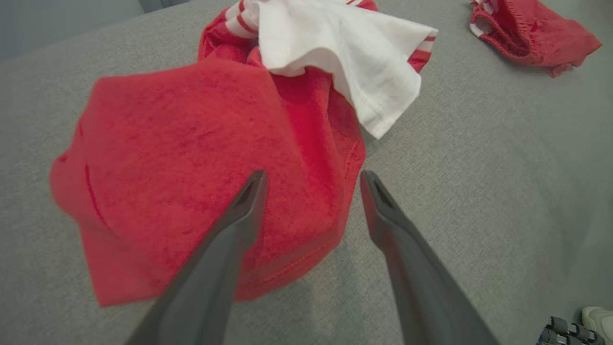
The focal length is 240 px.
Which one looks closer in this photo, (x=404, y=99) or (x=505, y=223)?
(x=404, y=99)

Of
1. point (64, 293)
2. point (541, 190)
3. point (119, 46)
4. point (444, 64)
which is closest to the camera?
point (64, 293)

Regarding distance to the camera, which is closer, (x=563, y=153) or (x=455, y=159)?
(x=455, y=159)

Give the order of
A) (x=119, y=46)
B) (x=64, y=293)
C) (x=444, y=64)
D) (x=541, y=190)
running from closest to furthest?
(x=64, y=293)
(x=119, y=46)
(x=541, y=190)
(x=444, y=64)

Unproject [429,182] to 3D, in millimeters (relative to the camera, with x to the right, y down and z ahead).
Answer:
(91, 13, 178)

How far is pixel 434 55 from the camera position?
0.814ft

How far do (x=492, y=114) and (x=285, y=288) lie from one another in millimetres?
245

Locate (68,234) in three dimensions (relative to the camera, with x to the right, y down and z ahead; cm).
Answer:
(-12.9, 3.7, 11.9)

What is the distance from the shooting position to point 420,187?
0.175 meters

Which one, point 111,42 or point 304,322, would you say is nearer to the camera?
point 304,322

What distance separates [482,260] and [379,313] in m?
0.091

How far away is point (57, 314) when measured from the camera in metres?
0.105

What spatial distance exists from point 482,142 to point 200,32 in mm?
261

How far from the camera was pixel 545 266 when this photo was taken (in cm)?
17.8

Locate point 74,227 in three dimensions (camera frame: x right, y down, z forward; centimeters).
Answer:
(-12.7, 3.3, 12.1)

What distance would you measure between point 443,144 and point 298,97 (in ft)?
0.441

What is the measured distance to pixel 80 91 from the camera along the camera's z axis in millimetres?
152

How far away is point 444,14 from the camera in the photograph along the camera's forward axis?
0.290m

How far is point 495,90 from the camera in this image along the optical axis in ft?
0.801

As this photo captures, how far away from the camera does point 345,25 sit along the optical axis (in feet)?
0.433

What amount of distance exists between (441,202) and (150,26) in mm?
268

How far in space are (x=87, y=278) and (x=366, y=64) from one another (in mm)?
186

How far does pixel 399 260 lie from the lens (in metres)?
0.068
